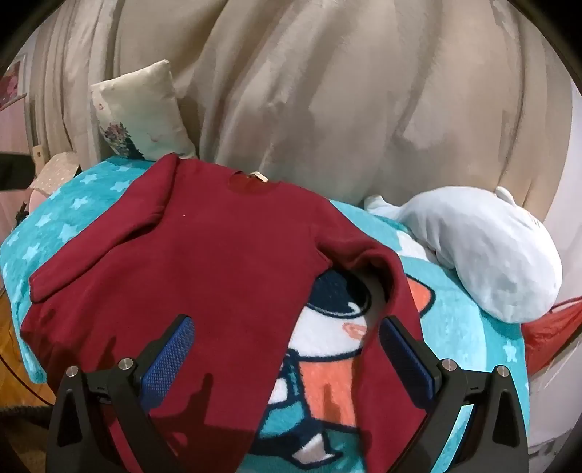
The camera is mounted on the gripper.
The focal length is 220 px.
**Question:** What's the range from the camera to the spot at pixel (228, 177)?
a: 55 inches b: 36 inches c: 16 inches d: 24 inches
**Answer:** c

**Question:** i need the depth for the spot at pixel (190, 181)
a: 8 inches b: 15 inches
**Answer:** b

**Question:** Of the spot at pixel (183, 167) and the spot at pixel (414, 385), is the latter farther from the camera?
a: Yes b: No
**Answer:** b

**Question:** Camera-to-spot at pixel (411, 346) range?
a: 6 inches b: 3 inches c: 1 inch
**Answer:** b

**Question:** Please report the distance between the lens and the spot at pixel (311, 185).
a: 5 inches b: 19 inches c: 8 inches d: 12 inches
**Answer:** b

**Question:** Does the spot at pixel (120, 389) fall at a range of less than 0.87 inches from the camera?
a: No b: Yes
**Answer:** a

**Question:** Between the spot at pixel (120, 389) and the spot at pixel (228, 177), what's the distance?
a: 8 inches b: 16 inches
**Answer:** b

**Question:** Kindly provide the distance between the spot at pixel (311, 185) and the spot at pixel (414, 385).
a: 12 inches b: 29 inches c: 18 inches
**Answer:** c

